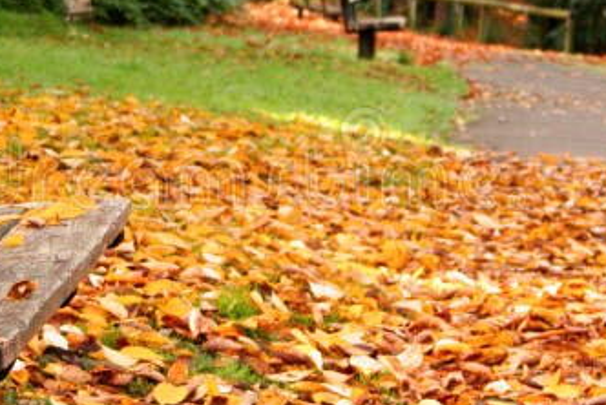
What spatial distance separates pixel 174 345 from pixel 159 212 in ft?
7.19

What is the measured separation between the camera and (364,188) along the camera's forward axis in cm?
1034

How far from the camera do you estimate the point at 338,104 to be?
1469 centimetres

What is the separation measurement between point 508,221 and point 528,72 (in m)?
12.9

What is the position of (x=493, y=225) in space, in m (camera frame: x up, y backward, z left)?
(-0.12, -9.62, -1.05)

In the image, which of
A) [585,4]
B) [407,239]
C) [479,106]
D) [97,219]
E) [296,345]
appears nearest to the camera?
[97,219]

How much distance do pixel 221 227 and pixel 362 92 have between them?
825cm

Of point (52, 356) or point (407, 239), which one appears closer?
point (52, 356)

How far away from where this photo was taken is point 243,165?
10.2 m

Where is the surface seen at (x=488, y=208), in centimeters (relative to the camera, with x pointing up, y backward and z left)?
(-4, -1026, -109)

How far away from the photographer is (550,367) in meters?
6.46

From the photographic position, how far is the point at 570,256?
29.3 feet

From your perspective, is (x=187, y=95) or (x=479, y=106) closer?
(x=187, y=95)

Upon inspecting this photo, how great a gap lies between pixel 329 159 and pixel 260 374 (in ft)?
16.9

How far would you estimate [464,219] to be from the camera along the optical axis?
9757 millimetres

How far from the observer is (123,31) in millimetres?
20695

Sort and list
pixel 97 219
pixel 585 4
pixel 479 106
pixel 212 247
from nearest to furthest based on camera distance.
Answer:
1. pixel 97 219
2. pixel 212 247
3. pixel 479 106
4. pixel 585 4

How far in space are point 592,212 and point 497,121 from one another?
200 inches

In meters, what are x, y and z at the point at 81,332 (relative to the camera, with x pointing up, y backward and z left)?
(-0.45, -6.00, 0.77)

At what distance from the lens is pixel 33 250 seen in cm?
483

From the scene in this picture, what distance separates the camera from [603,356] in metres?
6.61

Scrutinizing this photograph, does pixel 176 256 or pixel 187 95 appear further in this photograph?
pixel 187 95

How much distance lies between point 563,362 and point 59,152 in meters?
3.96
